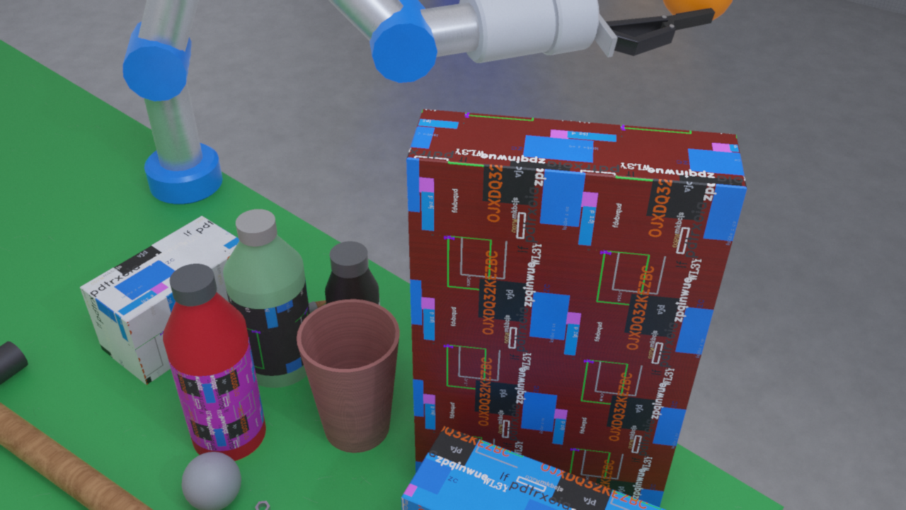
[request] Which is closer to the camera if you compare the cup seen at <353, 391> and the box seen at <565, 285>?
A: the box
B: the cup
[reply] A
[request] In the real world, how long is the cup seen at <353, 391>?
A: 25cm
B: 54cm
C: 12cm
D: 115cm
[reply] C
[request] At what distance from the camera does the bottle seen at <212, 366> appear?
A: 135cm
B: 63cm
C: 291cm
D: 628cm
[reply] B
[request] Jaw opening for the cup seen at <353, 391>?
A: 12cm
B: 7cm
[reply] B
